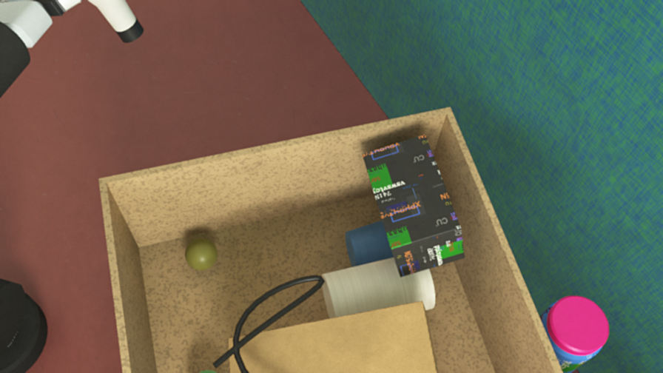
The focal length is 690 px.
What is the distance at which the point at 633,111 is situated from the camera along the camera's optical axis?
2.683ft

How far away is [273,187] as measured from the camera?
0.839 metres

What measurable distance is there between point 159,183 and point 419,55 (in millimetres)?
617

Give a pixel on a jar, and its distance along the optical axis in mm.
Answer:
(575, 330), 698 mm

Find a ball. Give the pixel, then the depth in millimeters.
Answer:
[201,254], 838 millimeters

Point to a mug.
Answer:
(375, 289)

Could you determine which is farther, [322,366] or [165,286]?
[165,286]

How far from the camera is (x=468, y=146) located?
1.211 m

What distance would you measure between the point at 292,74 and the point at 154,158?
9.42 inches

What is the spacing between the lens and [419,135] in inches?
32.35

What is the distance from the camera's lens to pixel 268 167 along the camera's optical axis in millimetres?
795

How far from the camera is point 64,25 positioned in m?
1.055

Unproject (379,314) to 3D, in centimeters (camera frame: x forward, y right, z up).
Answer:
(70.2, 4.9, -13.1)

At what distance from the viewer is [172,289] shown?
33.64 inches

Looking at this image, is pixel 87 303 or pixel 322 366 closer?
pixel 322 366

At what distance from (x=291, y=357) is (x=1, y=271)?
1.342ft

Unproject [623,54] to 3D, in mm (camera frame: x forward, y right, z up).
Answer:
(791, 334, 151)

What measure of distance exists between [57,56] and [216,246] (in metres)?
0.401

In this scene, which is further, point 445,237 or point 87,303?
point 87,303

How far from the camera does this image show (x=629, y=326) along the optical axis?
102.0 centimetres

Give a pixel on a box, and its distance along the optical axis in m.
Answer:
(414,206), 0.726 m
